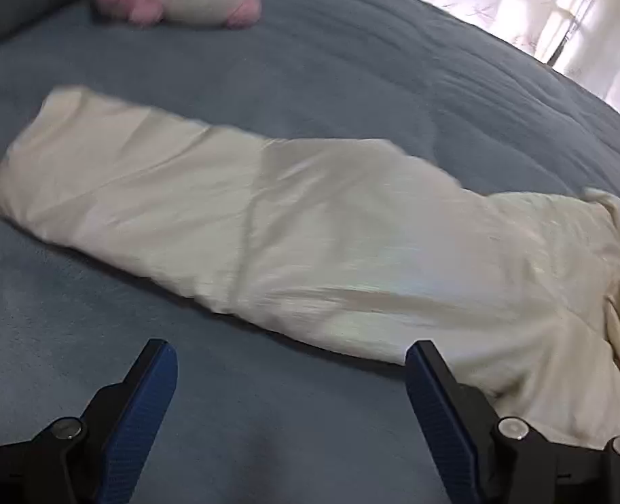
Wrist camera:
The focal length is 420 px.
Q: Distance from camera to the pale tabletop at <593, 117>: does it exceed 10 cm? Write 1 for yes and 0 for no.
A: This image doesn't seem to have a pale tabletop in it.
Q: Does this frame include the cream padded jacket? Write 1 for yes and 0 for no.
A: 1
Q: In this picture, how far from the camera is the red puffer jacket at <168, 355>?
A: I can't see the red puffer jacket here.
Q: I'd like the distance from the camera to the point at <395, 176>.
A: The point at <395, 176> has a depth from the camera of 33.9 cm.
Q: Camera distance of the point at <419, 232>?
A: The point at <419, 232> is at a depth of 31.6 cm.
